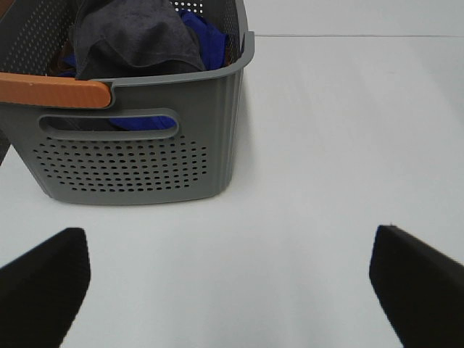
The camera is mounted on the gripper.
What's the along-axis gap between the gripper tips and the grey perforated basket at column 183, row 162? 24.5 cm
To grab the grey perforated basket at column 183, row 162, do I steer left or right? left
